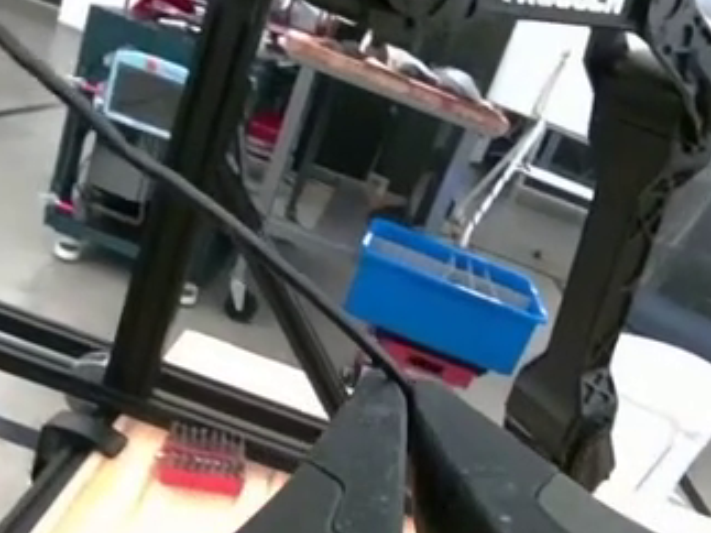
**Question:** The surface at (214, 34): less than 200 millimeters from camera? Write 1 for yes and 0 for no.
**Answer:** 0

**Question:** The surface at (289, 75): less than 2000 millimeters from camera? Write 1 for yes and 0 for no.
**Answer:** 0

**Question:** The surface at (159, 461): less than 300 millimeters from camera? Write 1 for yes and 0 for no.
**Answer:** 0

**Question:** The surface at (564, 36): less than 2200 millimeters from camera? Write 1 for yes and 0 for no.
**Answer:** 0

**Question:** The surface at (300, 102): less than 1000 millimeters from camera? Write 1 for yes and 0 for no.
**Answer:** 0

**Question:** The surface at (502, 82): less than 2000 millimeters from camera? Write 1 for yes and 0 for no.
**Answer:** 0

